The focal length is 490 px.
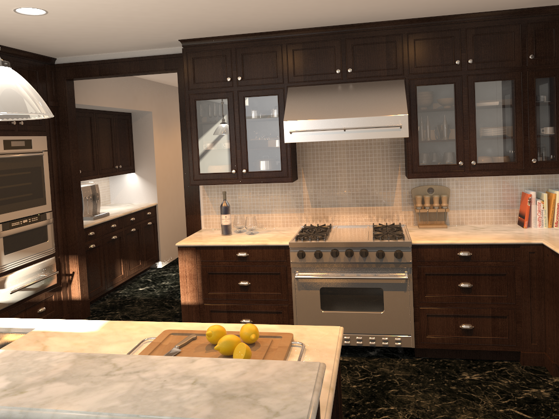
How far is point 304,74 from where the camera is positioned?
3.94m

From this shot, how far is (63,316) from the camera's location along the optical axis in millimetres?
4852

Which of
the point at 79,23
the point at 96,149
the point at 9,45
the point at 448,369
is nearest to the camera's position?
the point at 79,23

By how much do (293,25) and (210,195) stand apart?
1717 mm

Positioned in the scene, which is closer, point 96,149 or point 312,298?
point 312,298

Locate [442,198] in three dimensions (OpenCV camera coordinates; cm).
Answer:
(134, -9, 405)

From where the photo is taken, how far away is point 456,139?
3790 millimetres

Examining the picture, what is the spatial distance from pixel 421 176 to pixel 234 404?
3044 mm

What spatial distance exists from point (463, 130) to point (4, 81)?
3275 mm

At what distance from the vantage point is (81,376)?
1.37m

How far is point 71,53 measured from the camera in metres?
4.44

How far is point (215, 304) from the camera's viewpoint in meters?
4.04

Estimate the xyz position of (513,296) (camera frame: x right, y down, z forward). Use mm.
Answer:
(1677, 619, 3596)

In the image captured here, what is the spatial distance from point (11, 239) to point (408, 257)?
10.5 feet

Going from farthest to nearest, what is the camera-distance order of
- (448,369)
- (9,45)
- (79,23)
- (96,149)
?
(96,149)
(9,45)
(448,369)
(79,23)

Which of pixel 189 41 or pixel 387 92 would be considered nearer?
pixel 387 92

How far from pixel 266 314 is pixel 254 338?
2.12 m

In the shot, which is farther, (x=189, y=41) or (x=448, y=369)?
(x=189, y=41)

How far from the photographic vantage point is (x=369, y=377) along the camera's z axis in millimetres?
3579

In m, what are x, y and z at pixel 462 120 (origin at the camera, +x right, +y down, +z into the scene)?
(1.42, -0.69, 3.76)

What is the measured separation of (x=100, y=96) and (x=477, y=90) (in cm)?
389

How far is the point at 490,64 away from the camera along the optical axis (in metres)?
3.66

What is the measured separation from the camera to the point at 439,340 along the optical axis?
3.74 m
